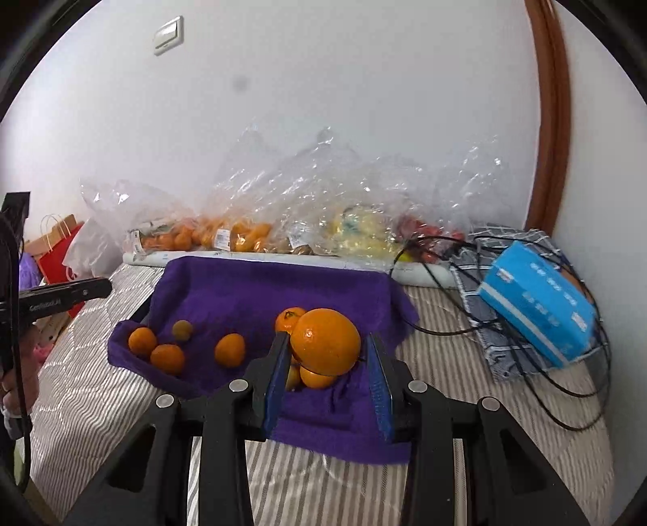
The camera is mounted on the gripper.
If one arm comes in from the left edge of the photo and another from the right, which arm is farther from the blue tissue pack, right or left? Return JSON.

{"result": "left"}

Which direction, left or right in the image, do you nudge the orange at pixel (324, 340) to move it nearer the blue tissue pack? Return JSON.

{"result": "right"}

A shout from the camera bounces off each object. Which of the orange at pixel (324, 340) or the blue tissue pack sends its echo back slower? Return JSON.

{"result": "the blue tissue pack"}

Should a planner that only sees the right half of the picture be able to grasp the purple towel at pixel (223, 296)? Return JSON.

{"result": "no"}

